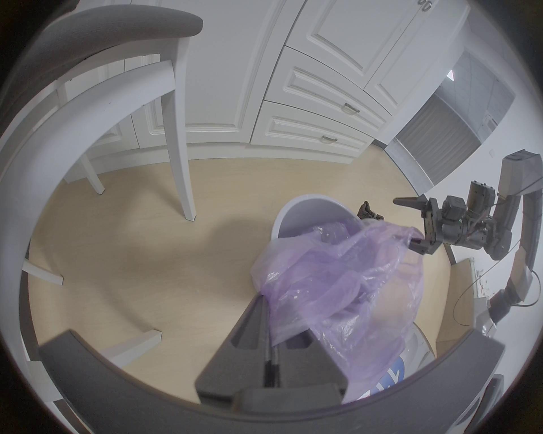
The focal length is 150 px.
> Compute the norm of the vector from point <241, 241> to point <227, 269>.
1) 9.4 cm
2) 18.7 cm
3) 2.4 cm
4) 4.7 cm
1)
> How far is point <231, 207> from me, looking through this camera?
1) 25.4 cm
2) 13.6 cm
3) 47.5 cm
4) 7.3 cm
3)
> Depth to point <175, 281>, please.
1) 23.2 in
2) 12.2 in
2)
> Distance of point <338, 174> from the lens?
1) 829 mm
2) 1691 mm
1)
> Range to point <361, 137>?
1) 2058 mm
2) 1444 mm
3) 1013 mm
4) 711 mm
4)
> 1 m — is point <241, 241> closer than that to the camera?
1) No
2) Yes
2)
